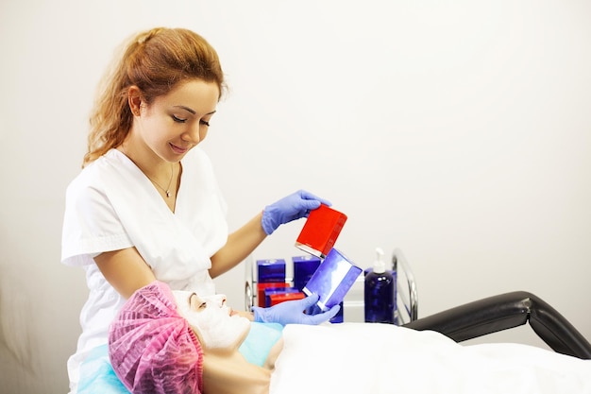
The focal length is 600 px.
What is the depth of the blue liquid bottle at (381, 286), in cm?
163.0
